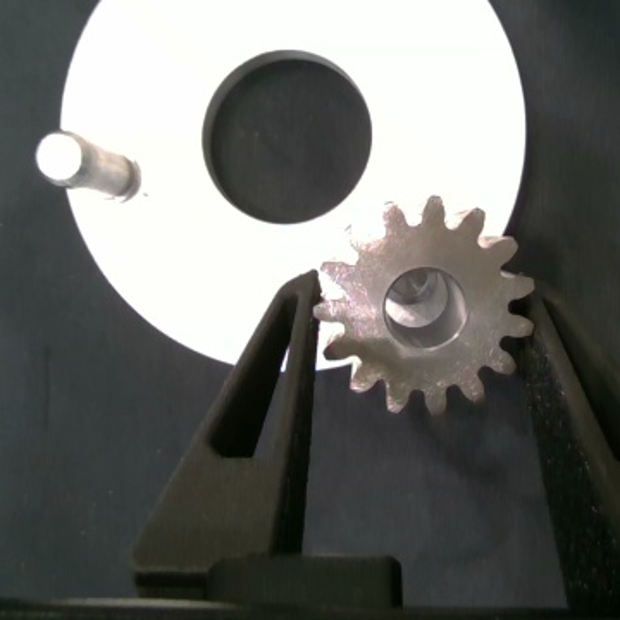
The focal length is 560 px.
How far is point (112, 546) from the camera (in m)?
0.180
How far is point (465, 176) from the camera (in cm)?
15.7
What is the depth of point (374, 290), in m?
0.103
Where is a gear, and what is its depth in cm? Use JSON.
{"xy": [424, 316], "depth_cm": 10.6}
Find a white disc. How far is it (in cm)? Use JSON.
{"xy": [198, 260], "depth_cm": 16.4}
